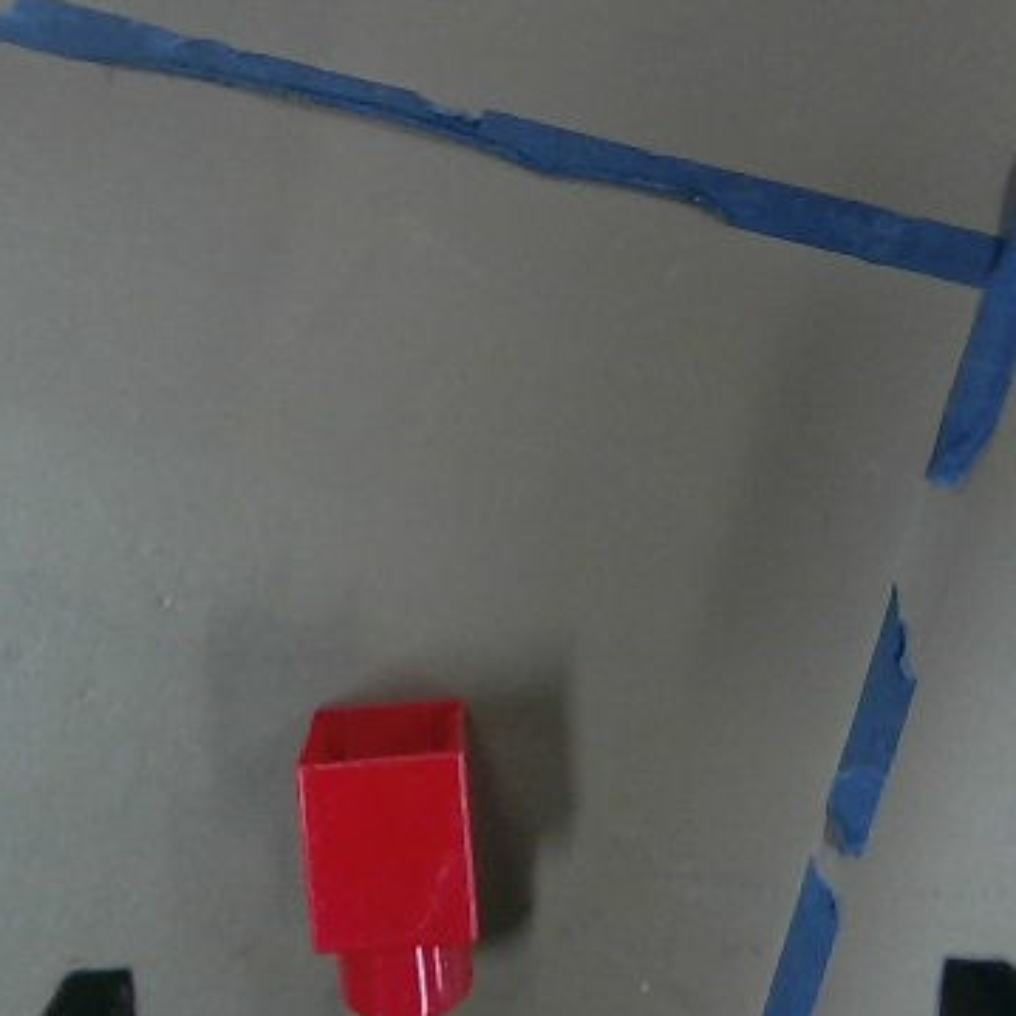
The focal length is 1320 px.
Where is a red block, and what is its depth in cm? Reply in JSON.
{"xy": [380, 776], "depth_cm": 23.7}
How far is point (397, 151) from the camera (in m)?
0.248
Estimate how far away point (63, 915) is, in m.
0.277
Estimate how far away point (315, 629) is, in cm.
26.5
